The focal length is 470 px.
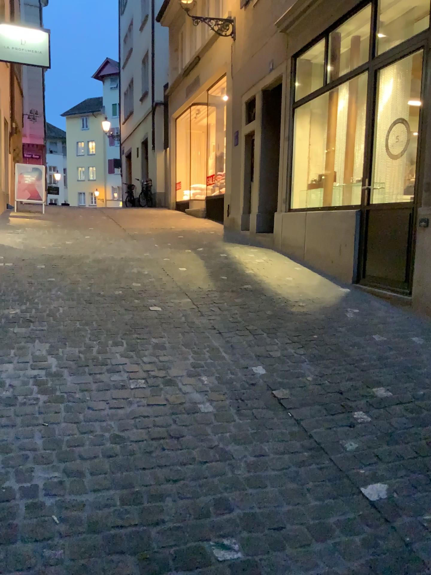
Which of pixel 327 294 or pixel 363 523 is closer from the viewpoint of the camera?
pixel 363 523

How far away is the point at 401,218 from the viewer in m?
4.57

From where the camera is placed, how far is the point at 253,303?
15.0ft

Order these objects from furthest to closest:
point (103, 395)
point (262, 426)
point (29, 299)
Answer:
point (29, 299) → point (103, 395) → point (262, 426)

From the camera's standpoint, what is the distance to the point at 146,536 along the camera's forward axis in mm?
1644

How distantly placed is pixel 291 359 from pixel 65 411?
5.20 ft

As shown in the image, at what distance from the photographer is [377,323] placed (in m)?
4.06

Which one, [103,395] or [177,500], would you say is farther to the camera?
[103,395]

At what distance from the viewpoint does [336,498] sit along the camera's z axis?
1946 mm

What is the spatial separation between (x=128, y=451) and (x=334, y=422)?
1108mm

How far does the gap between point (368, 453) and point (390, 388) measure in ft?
2.43

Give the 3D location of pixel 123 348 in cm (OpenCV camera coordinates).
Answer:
(-63, 46, 328)

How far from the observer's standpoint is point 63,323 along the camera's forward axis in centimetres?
367

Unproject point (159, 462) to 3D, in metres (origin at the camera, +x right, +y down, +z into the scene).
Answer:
(-0.24, 0.79, 2.06)

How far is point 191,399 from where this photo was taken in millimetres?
2660

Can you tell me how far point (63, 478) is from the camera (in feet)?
6.26

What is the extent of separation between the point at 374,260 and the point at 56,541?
4096 mm

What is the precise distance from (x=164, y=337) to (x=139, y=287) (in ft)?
4.83

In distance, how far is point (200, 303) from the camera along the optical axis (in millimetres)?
4504

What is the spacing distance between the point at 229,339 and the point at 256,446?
1.41 metres

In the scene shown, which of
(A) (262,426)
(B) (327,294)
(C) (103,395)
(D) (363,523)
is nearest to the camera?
(D) (363,523)

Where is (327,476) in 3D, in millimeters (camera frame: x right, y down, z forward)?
(497, 856, 2086)
